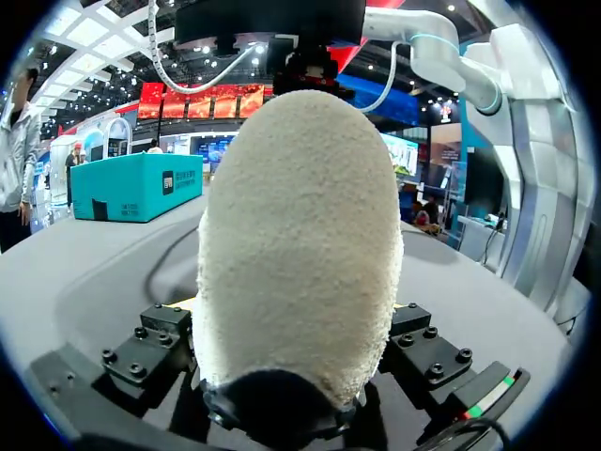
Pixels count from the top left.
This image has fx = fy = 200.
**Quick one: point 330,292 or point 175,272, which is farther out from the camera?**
point 175,272

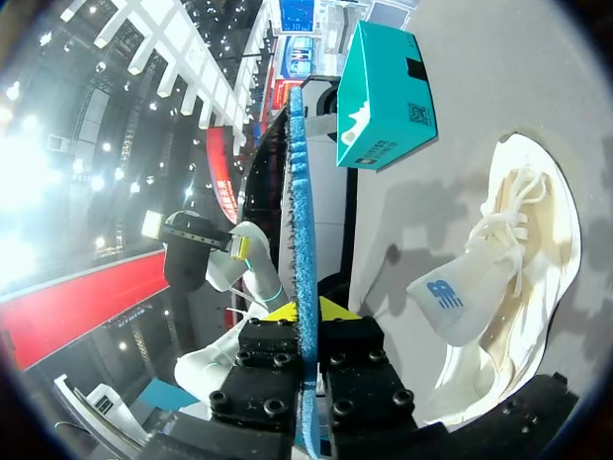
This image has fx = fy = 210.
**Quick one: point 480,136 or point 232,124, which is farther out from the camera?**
point 232,124

